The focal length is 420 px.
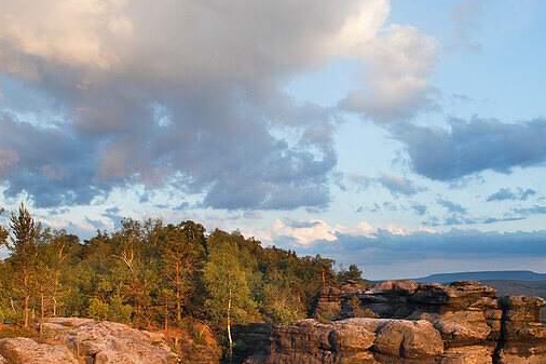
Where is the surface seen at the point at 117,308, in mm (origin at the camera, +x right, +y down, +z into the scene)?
(-14015, 11908, 35982)

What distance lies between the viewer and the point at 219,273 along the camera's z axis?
4717 centimetres

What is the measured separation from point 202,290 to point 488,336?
33.1 metres

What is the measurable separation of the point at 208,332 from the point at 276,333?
13.7 meters

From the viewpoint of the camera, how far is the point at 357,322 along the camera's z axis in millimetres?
29313

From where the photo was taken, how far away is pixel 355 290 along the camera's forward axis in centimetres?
5346

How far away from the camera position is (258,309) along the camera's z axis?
4979 cm

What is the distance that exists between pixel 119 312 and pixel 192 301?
1492cm

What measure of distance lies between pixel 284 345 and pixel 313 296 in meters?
30.4

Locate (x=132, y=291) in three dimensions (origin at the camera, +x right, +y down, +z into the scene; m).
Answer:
(-14.47, 11.87, 41.49)

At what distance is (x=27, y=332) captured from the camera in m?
22.8

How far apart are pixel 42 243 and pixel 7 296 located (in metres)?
4.96

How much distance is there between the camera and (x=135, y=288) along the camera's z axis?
41.8m

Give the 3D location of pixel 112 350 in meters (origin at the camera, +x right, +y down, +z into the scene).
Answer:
(-8.79, 9.53, 21.49)

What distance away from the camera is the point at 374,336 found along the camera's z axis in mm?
28761

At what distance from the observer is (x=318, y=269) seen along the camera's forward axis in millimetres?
74511

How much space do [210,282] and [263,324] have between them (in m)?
7.73

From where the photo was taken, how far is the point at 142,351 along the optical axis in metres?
22.9
